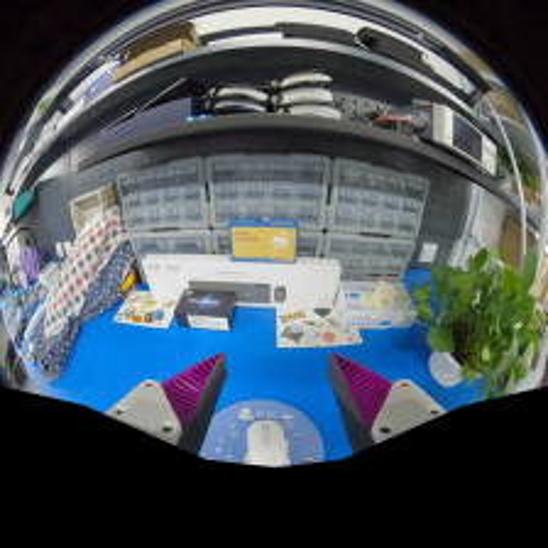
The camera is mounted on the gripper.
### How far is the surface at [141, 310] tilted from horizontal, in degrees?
1

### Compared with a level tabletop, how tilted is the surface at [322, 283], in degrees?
89

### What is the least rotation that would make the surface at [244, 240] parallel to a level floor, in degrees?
90

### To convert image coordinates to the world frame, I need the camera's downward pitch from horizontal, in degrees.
34

